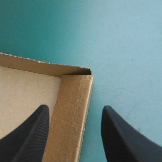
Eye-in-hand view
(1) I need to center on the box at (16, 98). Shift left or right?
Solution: left
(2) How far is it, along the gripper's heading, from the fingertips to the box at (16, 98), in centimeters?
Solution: 20.2 centimeters
